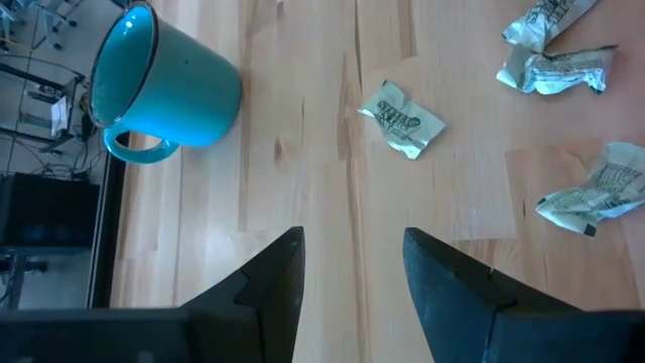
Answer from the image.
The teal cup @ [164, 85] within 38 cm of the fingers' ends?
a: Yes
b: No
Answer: a
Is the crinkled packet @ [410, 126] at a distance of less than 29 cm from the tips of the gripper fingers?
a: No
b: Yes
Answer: b
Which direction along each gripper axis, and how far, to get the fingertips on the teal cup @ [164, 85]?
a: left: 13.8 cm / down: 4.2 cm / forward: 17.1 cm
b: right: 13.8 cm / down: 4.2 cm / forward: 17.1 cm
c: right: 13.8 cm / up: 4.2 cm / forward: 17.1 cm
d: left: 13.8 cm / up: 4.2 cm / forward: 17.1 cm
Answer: d
